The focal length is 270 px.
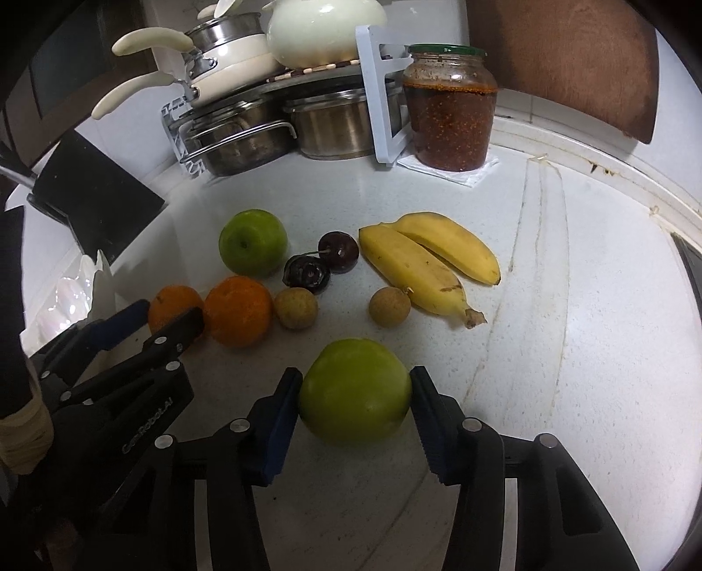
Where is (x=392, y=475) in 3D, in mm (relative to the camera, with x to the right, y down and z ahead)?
(17, 81, 106)

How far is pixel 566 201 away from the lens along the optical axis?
0.687 feet

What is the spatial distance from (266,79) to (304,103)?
0.287ft

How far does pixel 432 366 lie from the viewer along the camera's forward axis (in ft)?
0.450

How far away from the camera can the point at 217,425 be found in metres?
0.132

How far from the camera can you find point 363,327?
0.160 meters

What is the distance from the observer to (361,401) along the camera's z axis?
91 mm

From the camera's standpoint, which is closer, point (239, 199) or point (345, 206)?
point (345, 206)

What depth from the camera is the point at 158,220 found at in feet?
1.097

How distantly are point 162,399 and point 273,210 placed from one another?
0.740 feet

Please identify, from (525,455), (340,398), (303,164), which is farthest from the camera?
(303,164)

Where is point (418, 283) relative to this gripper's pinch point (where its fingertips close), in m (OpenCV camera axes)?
(0.033, -0.046, 0.014)

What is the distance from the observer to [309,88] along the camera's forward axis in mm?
243

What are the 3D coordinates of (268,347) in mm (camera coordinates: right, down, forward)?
(-54, 28, 161)

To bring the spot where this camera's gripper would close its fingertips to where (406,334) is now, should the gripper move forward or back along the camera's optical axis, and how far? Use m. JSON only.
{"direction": "forward", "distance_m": 0.023}

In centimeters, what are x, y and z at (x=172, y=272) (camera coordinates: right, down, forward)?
(-19.0, -3.1, 23.4)

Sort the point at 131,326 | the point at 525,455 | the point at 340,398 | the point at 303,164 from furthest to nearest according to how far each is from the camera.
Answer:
the point at 303,164 > the point at 131,326 > the point at 340,398 > the point at 525,455

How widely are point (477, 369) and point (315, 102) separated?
31.2 cm

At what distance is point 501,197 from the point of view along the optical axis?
0.222 m

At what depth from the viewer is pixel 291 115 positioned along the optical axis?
0.951ft

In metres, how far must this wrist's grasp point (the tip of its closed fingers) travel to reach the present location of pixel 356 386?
0.037

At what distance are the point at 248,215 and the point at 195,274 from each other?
0.097 m

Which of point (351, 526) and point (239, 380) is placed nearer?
point (351, 526)

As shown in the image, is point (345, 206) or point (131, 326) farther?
point (345, 206)

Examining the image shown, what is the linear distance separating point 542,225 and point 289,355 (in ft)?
0.758

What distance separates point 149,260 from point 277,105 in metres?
0.273

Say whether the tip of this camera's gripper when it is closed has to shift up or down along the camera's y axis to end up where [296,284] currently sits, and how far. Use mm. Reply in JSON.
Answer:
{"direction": "up", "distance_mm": 47}
